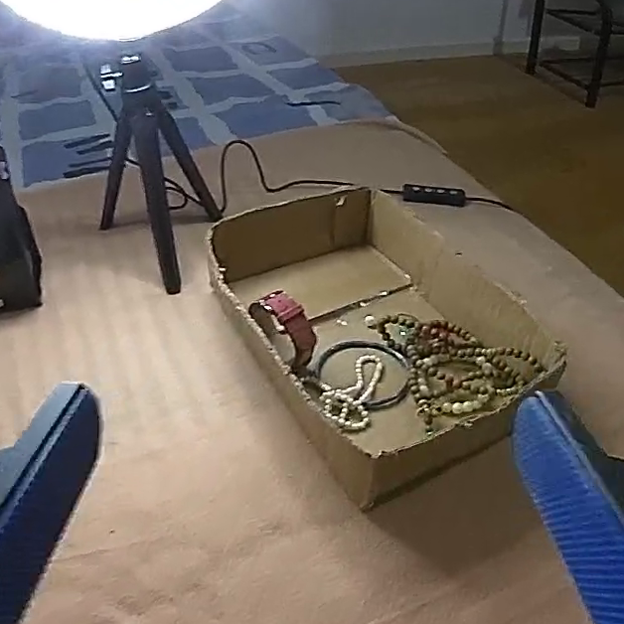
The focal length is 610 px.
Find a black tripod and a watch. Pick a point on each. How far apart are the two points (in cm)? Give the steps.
Black tripod: pixel (148, 125), depth ≈ 50.3 cm
Watch: pixel (275, 309), depth ≈ 41.5 cm
Difference in the image plane ≈ 18.1 cm
Depth difference = 50.3 - 41.5 = 8.8 cm
Total distance = √(difference in the image plane² + depth difference²) = √(18.1² + 8.8²) = 20.1 cm
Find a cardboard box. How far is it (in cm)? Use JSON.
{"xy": [352, 255], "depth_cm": 56.0}
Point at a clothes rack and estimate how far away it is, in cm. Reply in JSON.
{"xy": [595, 23], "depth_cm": 178.3}
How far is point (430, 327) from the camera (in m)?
0.474
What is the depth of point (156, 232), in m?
0.525
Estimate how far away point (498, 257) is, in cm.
57.5
